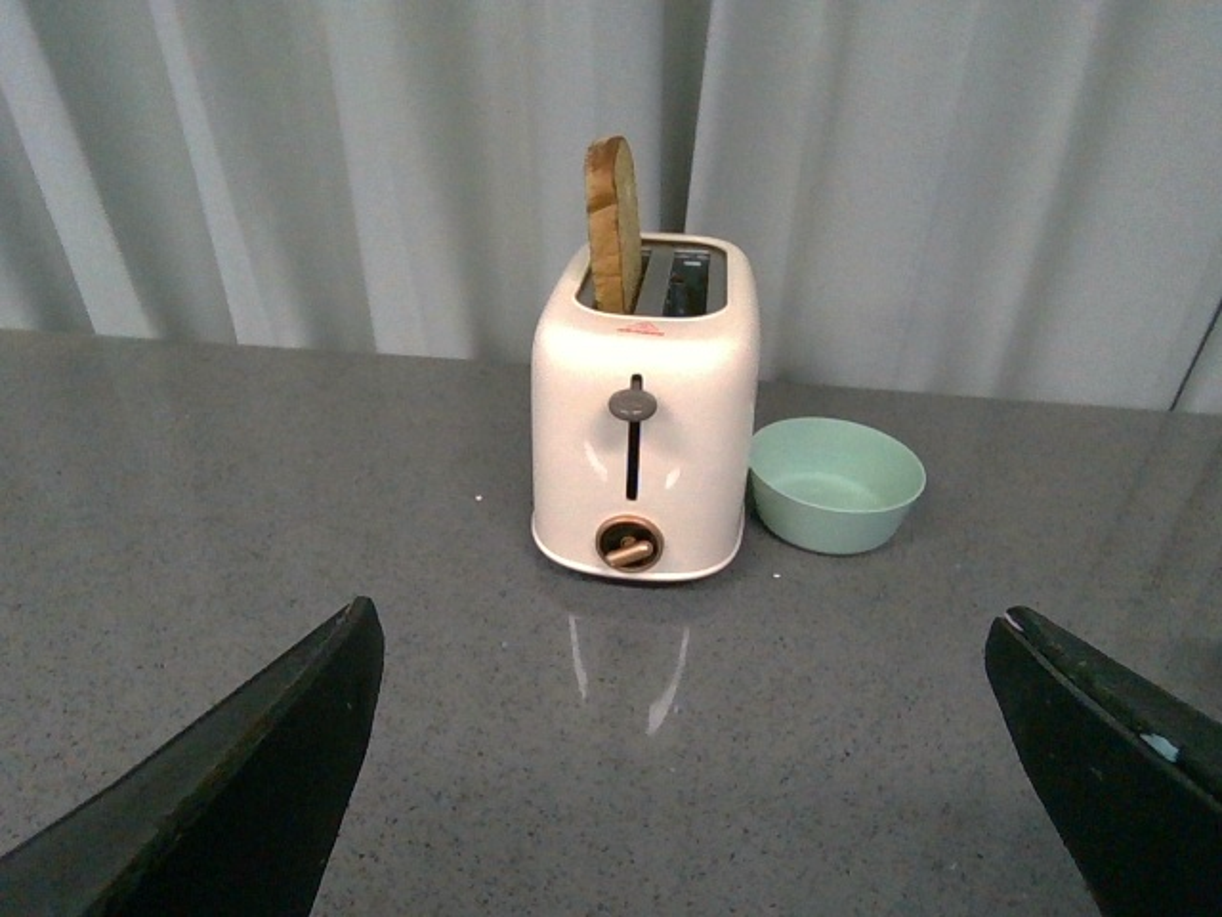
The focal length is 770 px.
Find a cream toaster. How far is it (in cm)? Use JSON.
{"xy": [642, 396], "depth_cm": 37.4}
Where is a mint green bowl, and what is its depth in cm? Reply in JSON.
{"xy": [837, 486], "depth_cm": 56.5}
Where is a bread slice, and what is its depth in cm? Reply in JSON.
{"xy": [613, 218], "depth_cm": 41.2}
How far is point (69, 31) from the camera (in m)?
0.624
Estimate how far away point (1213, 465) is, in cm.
61.6
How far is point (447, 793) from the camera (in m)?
0.348
